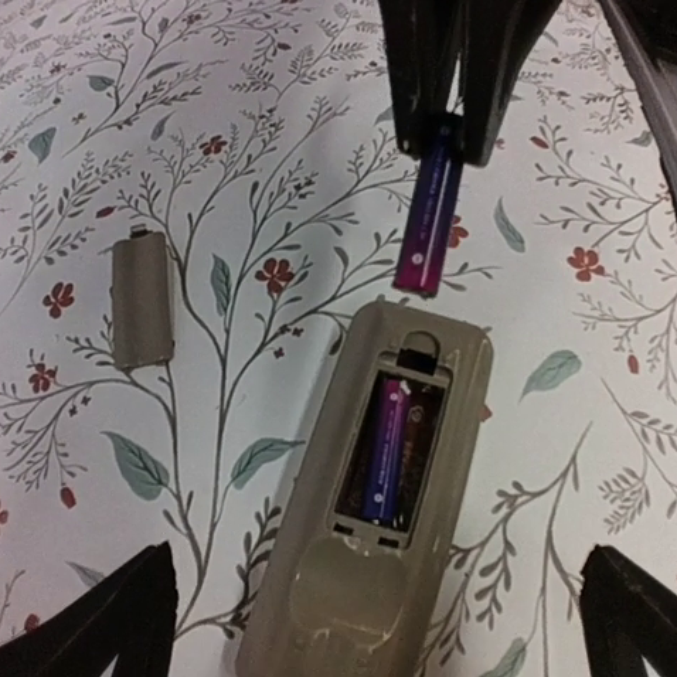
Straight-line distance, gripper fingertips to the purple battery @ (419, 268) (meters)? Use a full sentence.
The separation between the fingertips and the purple battery @ (419, 268) measures 0.066 m.
